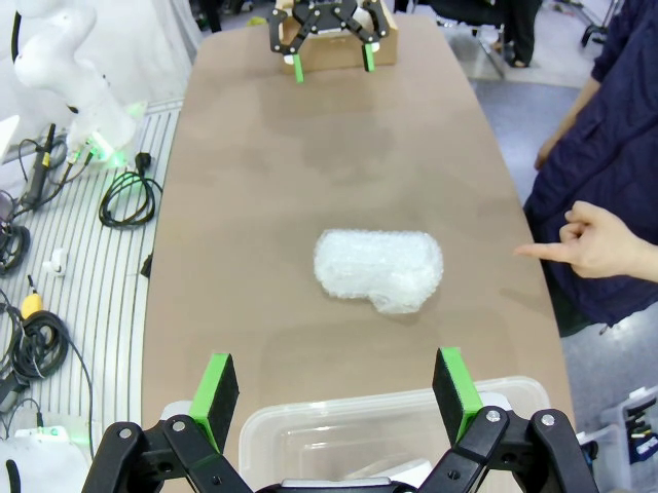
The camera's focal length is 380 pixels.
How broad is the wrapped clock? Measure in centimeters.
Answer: 10.0
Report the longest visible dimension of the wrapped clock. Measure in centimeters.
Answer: 15.5
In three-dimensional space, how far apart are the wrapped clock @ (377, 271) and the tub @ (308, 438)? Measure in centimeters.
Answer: 22.6
